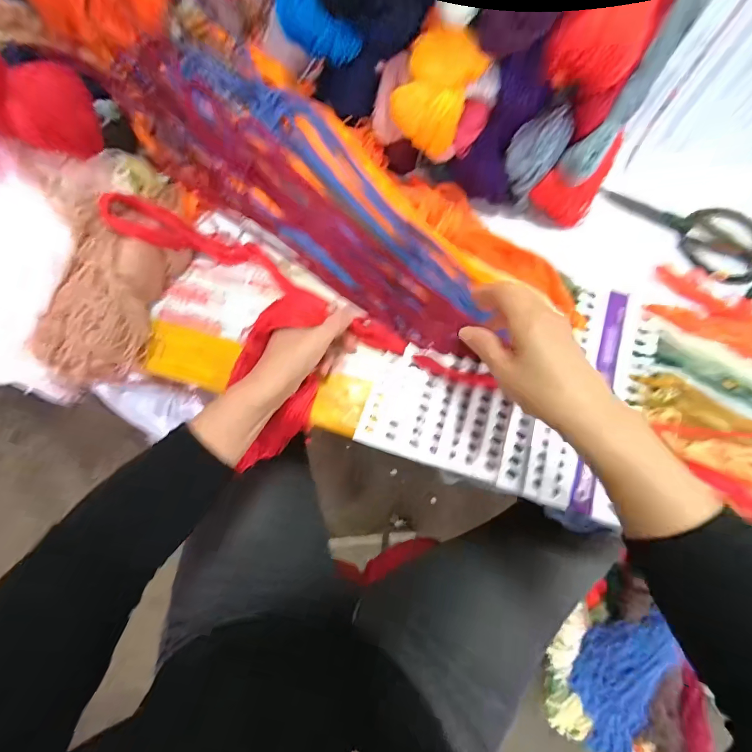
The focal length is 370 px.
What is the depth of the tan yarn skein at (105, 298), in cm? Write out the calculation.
Opposite edges: (96, 192), (83, 386)
Real size ≈ 22.0 cm
Apparent size = √((96 − 83)² + (386 − 192)²) = 194 px
Depth = focal length × real size ÷ apparent size = 370 × 22.0 ÷ 194 = 42.0 cm
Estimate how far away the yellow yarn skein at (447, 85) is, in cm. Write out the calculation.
Opposite edges: (467, 30), (416, 149)
Real size ≈ 13.3 cm
Apparent size = √((467 − 416)² + (149 − 30)²) = 129 px
Depth = focal length × real size ÷ apparent size = 370 × 13.3 ÷ 129 = 38.1 cm
